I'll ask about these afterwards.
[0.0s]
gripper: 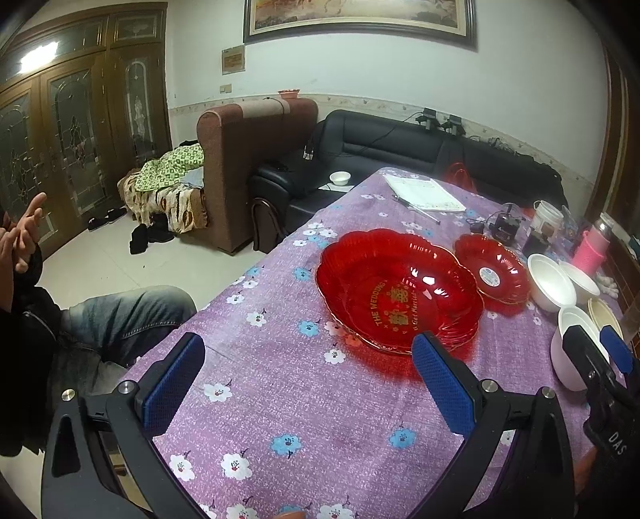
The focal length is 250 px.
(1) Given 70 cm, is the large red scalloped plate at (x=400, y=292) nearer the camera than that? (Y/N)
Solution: Y
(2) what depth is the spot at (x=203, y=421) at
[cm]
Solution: 16.2 cm
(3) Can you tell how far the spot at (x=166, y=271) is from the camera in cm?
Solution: 142.7 cm
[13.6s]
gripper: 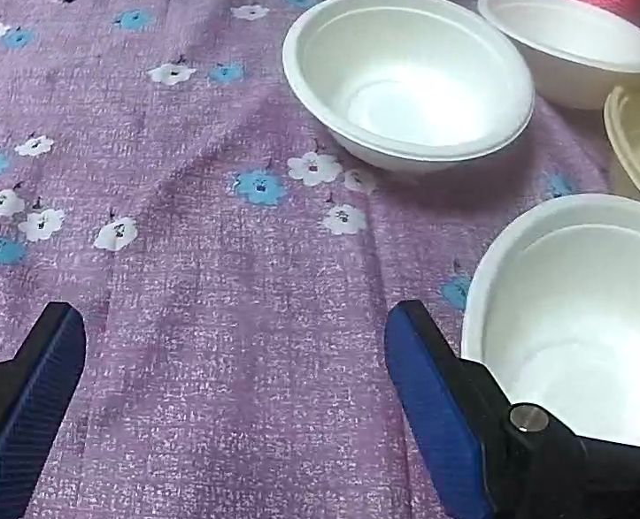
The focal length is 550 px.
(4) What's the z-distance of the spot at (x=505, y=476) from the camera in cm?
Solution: 7.5 cm
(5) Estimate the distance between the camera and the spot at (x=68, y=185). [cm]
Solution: 24.4 cm
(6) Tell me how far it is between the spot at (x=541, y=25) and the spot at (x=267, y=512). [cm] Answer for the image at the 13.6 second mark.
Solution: 35.9 cm
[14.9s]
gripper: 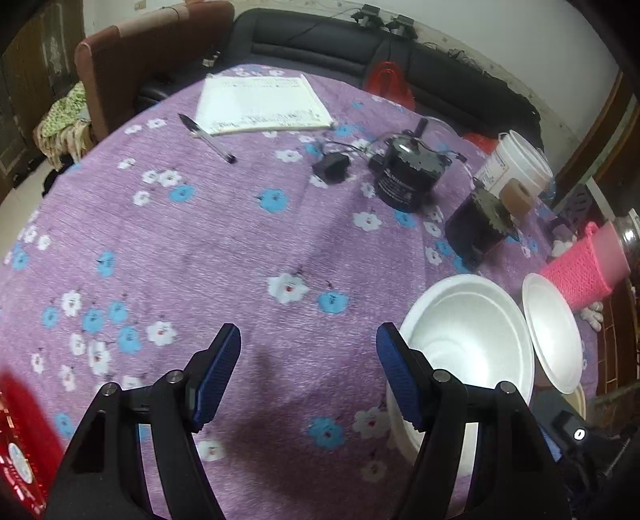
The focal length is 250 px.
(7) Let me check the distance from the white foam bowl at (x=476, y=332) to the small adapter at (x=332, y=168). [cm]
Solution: 19.0 cm
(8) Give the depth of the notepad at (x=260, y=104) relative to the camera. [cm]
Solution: 28.3 cm
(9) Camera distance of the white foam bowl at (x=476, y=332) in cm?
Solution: 14.8 cm
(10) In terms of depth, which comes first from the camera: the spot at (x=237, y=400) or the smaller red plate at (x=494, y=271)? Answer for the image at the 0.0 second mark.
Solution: The spot at (x=237, y=400)
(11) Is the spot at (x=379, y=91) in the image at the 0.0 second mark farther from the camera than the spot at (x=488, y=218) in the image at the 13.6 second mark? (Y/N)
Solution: Y
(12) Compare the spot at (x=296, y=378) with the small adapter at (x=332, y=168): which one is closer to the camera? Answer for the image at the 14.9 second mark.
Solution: The spot at (x=296, y=378)
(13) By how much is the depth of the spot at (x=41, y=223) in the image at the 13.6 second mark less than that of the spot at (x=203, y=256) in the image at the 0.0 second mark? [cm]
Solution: 132.4 cm
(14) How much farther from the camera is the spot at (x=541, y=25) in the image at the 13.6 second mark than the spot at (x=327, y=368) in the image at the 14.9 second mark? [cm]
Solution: 20.9 cm
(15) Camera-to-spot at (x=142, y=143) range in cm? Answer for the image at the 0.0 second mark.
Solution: 224.8 cm
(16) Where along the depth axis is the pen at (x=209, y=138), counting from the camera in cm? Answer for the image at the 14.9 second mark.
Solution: 23.5 cm
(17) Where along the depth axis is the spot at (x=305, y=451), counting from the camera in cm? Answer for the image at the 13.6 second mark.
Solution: 18.9 cm
